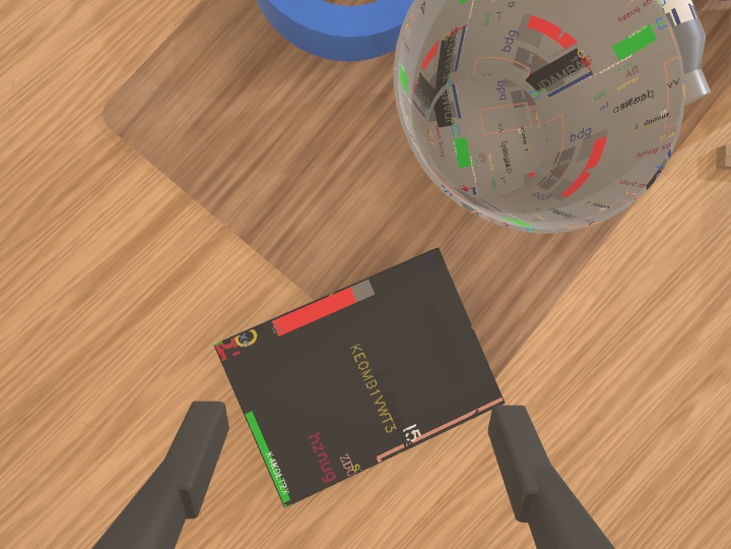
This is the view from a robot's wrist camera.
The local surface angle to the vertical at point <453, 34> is 24°.
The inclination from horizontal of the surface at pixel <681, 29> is 7°.
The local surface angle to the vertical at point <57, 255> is 90°.
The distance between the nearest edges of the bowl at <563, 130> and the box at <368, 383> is 3 centimetres.
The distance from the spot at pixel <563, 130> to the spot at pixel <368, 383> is 17 centimetres.
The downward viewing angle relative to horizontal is 85°.
